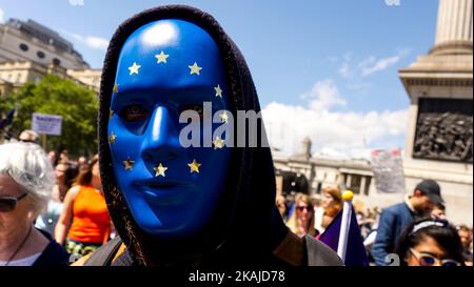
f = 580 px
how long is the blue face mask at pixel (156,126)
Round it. Measured end to end, the blue face mask at pixel (156,126) is approximately 9 inches.
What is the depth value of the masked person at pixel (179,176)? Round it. The scene depth at the masked person at pixel (179,176) is 25 inches.
